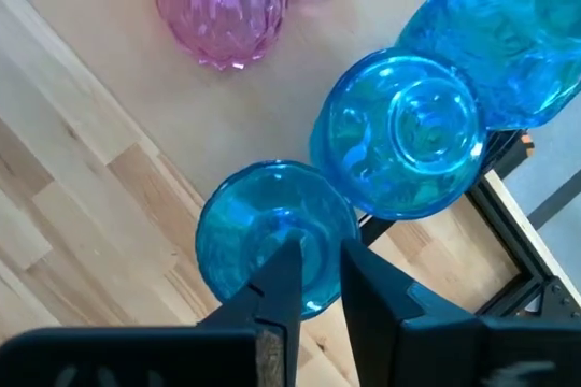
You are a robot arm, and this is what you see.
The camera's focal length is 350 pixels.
If the ribbed pink vase located at (224,30) got shoved away from the blue vase located at (530,47), would it move to the right from the camera's view? no
Which direction, right or left, do you sweep the blue vase located at (530,47) to get it farther from the gripper, as the camera sees it? right
